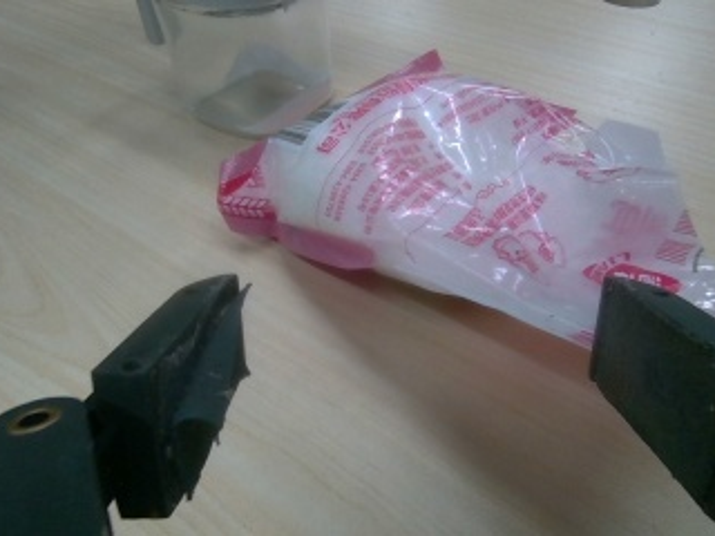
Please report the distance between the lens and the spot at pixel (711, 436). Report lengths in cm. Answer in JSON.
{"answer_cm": 6.6}
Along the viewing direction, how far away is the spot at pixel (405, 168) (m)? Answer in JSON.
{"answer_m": 0.162}
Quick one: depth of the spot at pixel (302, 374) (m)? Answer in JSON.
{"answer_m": 0.171}
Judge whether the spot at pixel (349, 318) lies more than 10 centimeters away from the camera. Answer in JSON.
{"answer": true}
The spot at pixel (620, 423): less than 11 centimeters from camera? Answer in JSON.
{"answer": false}
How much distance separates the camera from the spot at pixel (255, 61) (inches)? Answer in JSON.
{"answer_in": 9.4}
